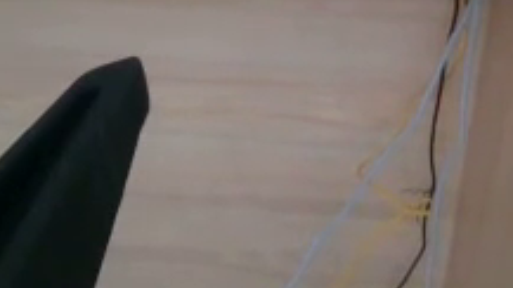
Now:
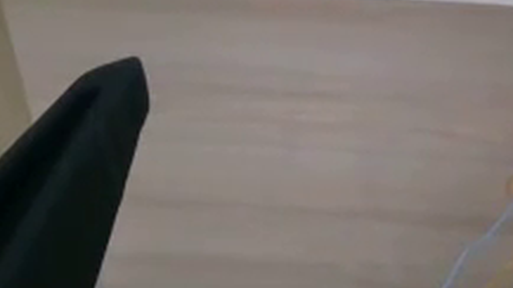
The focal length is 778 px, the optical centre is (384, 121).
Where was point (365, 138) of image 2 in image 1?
[218, 120]
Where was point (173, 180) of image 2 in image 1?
hidden
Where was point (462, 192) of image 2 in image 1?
[322, 176]
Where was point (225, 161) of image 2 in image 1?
hidden
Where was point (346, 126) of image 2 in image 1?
[198, 108]
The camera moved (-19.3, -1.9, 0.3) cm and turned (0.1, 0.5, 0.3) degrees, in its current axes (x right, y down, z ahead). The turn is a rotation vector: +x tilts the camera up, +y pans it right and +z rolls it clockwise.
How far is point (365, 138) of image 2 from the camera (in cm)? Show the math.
Match in image 1: (218, 120)
Lens distortion: small
Corrected for the turn = (218, 120) rotated by (-0.1, -0.5, -0.3) degrees = (211, 122)
Parallax in x = 211 - 365 = -154 px
Pixels from centre = 211 - 384 = -173 px
Depth = (focal length * move right - pixels from centre * move ahead) / parallax = (778 * (-19.3) - (-173) * 0.3) / (-154) = (-15015.4 - (-51.9)) / (-154) = -14963.5 / (-154) = 97.2 cm
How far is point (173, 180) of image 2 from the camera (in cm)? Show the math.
Match in image 1: hidden, so can't triangulate
Depth by eye ≈ 102.6 cm
